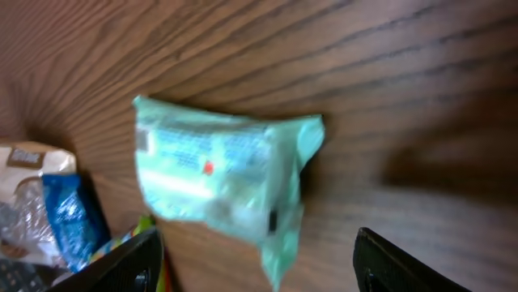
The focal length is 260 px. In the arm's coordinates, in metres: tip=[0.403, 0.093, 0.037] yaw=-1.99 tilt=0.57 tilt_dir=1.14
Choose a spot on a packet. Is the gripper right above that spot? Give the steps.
Packet: pixel (212, 173)
Going straight down, the gripper lands at: (282, 211)
Error right in the image: about -0.034 m
Error up in the image: about 0.010 m
Image right, in the arm's axes = (cos(yaw), sin(yaw)) = (cos(-1.99), sin(-1.99)) = (-0.407, -0.913)
Image up, in the arm's axes = (-sin(yaw), cos(yaw)) = (0.913, -0.407)
Move = error right * image right + error up * image up = -0.034 * (-0.407, -0.913) + 0.010 * (0.913, -0.407) = (0.023, 0.027) m
New position = tip + move = (0.403, 0.093) + (0.023, 0.027) = (0.426, 0.120) m
Length of the move = sqrt(0.023^2 + 0.027^2) = 0.035 m
Lined up (within 0.02 m)? 0.035 >= 0.02, so no
